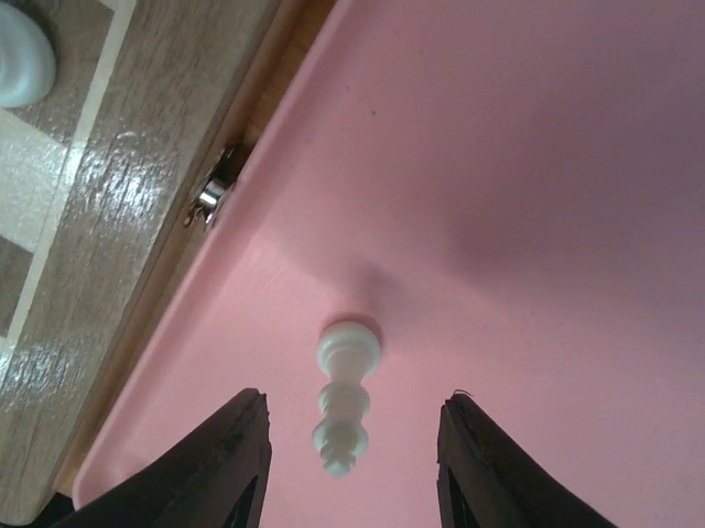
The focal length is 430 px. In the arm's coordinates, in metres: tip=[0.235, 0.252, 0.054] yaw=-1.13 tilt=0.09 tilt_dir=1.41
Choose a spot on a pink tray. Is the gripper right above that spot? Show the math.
Pink tray: pixel (474, 176)
Spot straight below the gripper: (367, 331)
Offset right in the picture ≈ 0.027 m
Offset up in the picture ≈ 0.046 m
Picture right, in the arm's axes = (cos(yaw), sin(yaw)) = (cos(-1.13), sin(-1.13)) = (0.427, -0.904)
Picture up, in the arm's axes = (-sin(yaw), cos(yaw)) = (0.904, 0.427)
Move = offset right × picture right + offset up × picture up = 0.027 × (0.427, -0.904) + 0.046 × (0.904, 0.427) = (0.053, -0.005) m
Goal = tip + move = (0.235, 0.252) + (0.053, -0.005) = (0.288, 0.247) m
Length of the move = √(0.053² + (-0.005)²) = 0.053 m
Lined up (within 0.02 m)? 0.053 ≥ 0.02, so no
